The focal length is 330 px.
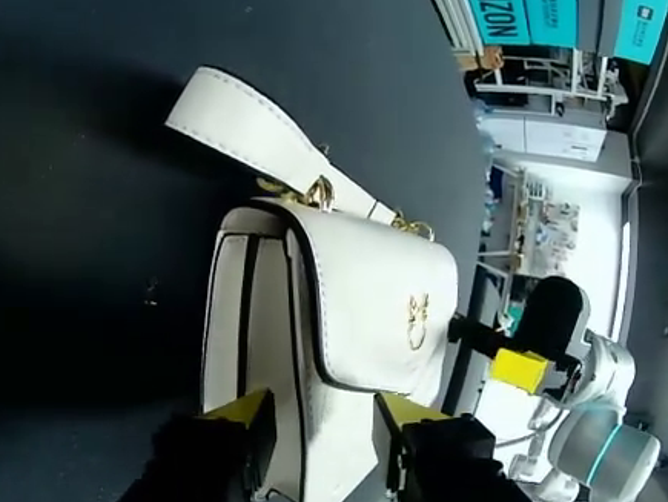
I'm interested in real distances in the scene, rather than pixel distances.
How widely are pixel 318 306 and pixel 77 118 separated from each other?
96 mm

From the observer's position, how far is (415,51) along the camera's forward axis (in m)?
0.28

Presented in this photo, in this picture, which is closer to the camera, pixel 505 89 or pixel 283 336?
pixel 283 336

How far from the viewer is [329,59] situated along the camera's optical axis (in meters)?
0.17

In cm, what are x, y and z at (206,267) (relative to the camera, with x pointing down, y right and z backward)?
(0.6, -5.0, -12.0)

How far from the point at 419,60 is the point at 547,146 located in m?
5.06

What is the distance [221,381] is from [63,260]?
74mm

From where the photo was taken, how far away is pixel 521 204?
4558 millimetres

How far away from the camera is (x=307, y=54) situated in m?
0.15

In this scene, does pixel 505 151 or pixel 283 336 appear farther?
pixel 505 151

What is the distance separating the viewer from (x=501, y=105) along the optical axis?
3.65 m

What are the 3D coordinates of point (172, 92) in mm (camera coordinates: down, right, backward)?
(-58, -56, -95)

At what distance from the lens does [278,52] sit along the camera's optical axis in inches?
5.26

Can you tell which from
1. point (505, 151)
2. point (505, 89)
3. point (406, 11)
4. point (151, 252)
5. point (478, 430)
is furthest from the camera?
point (505, 151)

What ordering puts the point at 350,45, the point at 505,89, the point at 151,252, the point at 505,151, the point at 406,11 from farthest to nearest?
the point at 505,151 > the point at 505,89 > the point at 406,11 > the point at 350,45 > the point at 151,252

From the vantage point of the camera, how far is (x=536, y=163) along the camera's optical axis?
14.122ft

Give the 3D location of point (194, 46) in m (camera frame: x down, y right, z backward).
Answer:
(-0.079, -0.052, -0.098)

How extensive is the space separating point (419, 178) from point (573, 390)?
0.24 m

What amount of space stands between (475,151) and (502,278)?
458.8 cm

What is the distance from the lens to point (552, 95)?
314.6cm

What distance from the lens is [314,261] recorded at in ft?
0.32

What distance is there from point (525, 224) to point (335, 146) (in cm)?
552.1

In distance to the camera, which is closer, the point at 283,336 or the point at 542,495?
the point at 283,336
